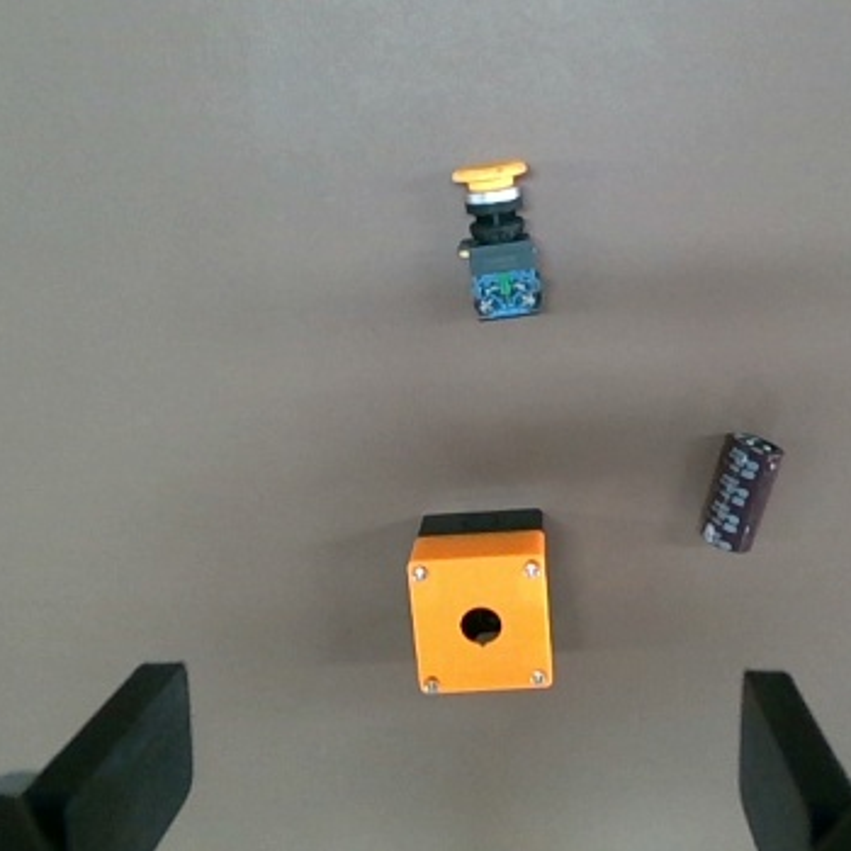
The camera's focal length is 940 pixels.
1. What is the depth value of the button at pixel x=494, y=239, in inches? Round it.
about 19 in
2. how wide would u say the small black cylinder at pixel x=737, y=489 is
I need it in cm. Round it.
about 3 cm
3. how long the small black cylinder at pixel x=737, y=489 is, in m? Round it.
about 0.07 m
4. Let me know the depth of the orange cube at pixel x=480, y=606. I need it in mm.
about 495 mm
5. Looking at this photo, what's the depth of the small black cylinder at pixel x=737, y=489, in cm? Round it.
about 52 cm
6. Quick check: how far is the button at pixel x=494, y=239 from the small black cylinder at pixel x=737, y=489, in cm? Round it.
about 19 cm
